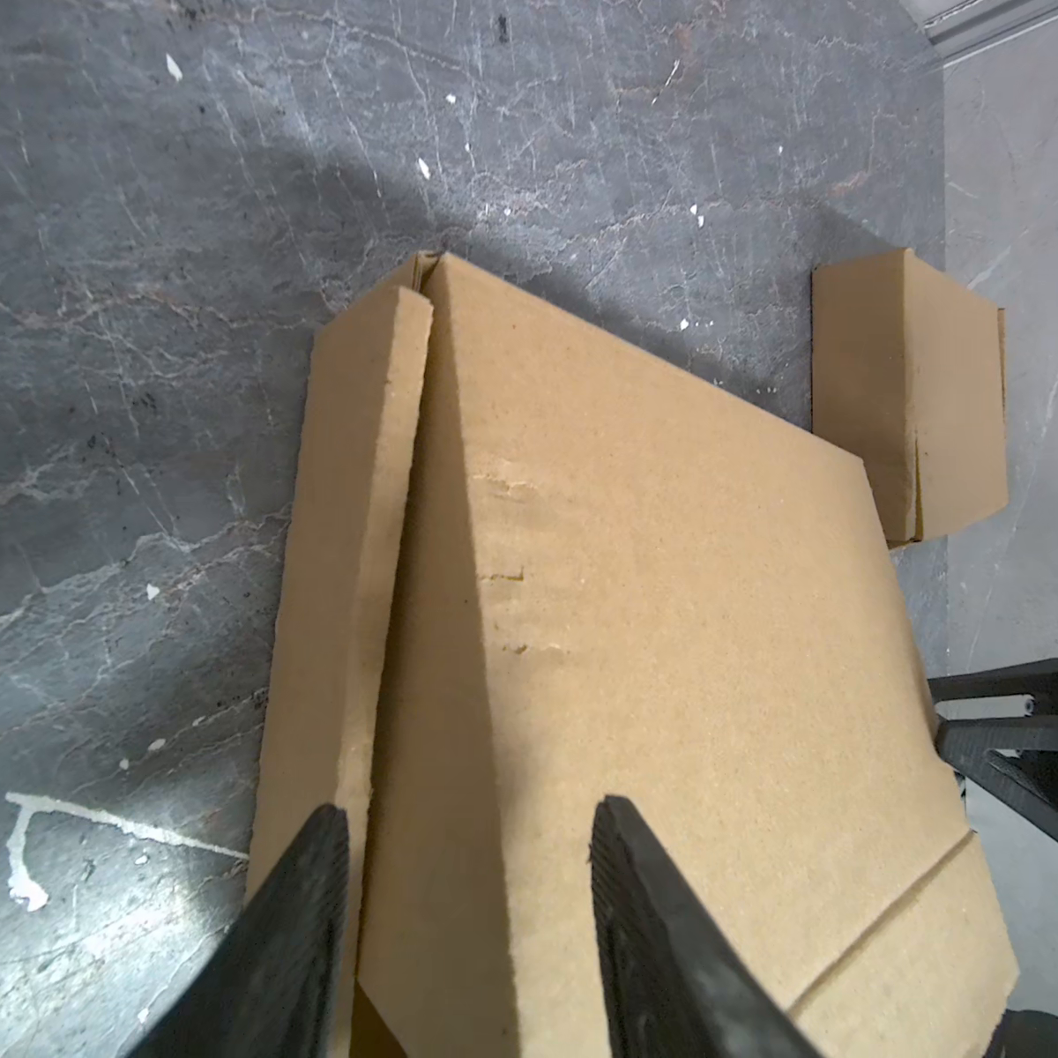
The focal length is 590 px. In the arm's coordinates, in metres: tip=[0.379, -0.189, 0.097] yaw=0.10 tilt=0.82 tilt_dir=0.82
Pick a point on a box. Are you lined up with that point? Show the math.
Box: pixel (911, 391)
Spot straight below the gripper: (383, 788)
Error right in the image ≈ 0.351 m
Error up in the image ≈ 0.119 m
Image right, in the arm's axes = (cos(yaw), sin(yaw)) = (cos(0.10), sin(0.10)) = (0.995, 0.100)
Image up, in the arm's axes = (-sin(yaw), cos(yaw)) = (-0.100, 0.995)
Move = error right × image right + error up × image up = 0.351 × (0.995, 0.100) + 0.119 × (-0.100, 0.995) = (0.337, 0.154) m
Target = tip + move = (0.379, -0.189) + (0.337, 0.154) = (0.716, -0.035) m
Distance to move = √(0.337² + 0.154²) = 0.371 m
Lined up (within 0.02 m)? 0.371 ≥ 0.02, so no
